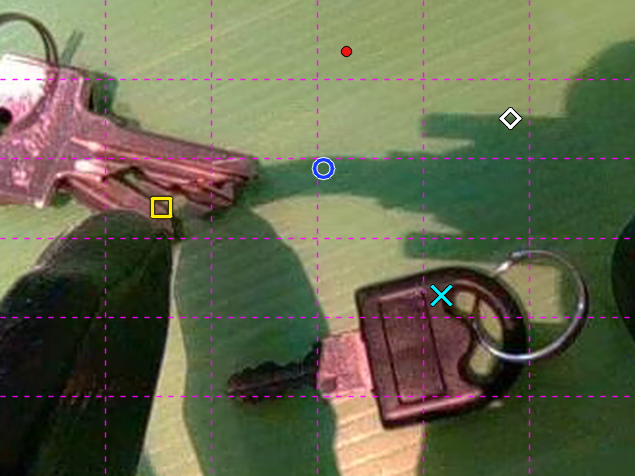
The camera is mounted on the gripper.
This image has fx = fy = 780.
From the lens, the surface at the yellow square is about 12 centimetres away.
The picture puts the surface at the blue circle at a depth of 12 centimetres.
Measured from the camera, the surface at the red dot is 12 centimetres away.
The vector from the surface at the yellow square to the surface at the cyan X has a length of 5 centimetres.
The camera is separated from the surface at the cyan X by 11 centimetres.
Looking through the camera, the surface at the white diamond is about 12 centimetres away.
